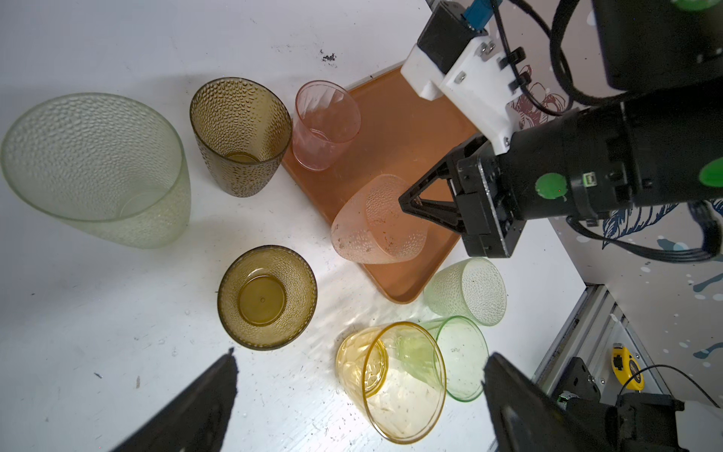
Operator: so is the orange-brown tray @ 412,129 more than 61 cm from the fingertips in a straight line or what?
Robot: No.
Operator: camera frame: the location of the frosted tumbler @ 327,145 relative to the orange-brown tray @ 412,129, as left/right, up/down, forward/back distances? (in cm)
Robot: 12.3 to the left / 7.1 down / 16.5 back
Operator: I need the pale green tumbler @ 465,289 at the frosted tumbler @ 327,145. Do I move it left or right in the picture?
Robot: left
Operator: To get to the orange-brown tray @ 412,129, what vertical direction in the photo does the pale green tumbler @ 465,289 need to move in?
Robot: up
Operator: Measured from the camera, is the orange-brown tray @ 412,129 farther or closer than the pale green tumbler @ 465,289?
Robot: farther
